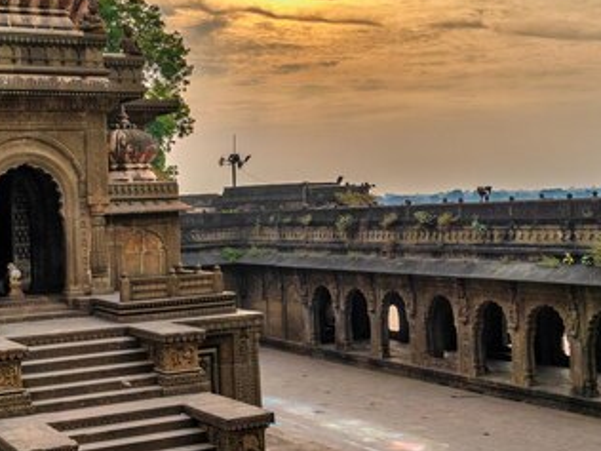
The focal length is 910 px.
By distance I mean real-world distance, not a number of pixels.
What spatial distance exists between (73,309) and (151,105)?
253 inches

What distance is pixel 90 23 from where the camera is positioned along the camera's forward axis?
1802cm

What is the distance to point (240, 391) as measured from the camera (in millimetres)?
16635

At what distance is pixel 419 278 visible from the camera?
26.6 metres

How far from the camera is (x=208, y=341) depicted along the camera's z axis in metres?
16.5

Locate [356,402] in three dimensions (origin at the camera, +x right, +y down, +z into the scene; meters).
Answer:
(1.40, 4.47, 23.43)

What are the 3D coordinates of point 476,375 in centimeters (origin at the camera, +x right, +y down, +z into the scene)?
(462, 395, 2463)

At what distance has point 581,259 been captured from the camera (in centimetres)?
2215

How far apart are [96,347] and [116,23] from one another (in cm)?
2403

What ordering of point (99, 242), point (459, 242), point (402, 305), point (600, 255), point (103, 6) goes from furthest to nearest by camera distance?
point (103, 6) > point (402, 305) > point (459, 242) > point (600, 255) > point (99, 242)

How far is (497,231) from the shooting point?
24.7 m

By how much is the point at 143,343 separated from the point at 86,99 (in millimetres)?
5011

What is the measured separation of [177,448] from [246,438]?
3.50 ft

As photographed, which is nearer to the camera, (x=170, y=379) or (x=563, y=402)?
(x=170, y=379)

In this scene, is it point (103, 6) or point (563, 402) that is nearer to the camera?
point (563, 402)

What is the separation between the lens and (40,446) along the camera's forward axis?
11.4 meters

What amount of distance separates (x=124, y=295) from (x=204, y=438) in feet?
12.9

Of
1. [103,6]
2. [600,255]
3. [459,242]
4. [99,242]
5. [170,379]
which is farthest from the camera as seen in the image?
[103,6]

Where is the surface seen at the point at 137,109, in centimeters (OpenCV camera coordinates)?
(-394, -281, 2177)

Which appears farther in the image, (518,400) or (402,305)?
(402,305)

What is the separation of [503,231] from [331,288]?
23.7ft

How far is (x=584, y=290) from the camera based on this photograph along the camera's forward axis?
22.0 m

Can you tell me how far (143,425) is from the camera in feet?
43.6
